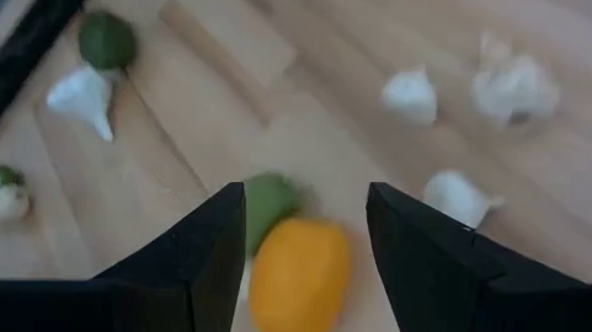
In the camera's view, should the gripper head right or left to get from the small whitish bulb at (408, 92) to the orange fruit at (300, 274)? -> left
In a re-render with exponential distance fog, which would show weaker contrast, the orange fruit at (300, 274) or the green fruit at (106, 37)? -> the green fruit
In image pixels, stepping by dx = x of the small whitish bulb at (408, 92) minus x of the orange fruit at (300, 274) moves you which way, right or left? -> right
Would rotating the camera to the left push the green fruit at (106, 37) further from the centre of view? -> no
